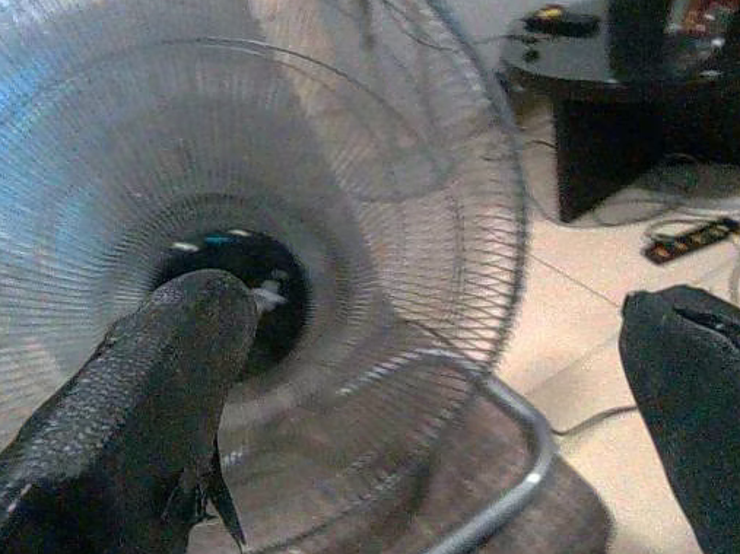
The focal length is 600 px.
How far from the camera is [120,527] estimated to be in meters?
0.06

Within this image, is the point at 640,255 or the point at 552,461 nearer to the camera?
the point at 552,461

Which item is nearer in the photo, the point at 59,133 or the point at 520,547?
the point at 59,133

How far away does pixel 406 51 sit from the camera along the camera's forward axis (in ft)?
1.04

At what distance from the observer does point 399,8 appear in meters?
0.30

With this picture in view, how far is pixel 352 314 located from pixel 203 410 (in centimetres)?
27.6

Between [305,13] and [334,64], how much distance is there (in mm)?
30

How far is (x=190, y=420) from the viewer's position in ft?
0.25

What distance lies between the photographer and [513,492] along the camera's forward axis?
1.595 feet

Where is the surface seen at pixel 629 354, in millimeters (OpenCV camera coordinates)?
(42, 13, 96)

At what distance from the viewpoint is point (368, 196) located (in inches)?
13.55

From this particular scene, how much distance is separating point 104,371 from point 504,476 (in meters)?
0.49

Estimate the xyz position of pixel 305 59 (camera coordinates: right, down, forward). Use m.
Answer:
(-0.034, -0.116, 0.313)

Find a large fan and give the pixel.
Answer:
(207,239)

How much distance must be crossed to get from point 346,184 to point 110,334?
0.27 m

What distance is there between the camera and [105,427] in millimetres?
62

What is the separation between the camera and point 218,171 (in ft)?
1.02
